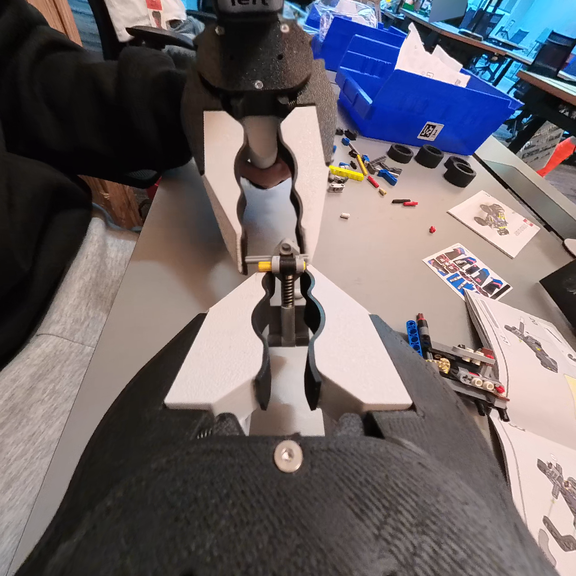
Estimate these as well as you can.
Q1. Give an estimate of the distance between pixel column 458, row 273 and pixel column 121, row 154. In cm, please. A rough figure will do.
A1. 39 cm

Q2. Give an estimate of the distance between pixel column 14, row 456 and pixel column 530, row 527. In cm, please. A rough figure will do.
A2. 33 cm

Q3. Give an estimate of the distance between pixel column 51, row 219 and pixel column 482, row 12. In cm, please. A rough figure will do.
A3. 391 cm

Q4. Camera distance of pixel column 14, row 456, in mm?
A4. 163 mm

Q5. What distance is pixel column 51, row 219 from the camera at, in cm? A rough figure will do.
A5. 23 cm

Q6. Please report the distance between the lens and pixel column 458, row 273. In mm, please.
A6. 279 mm

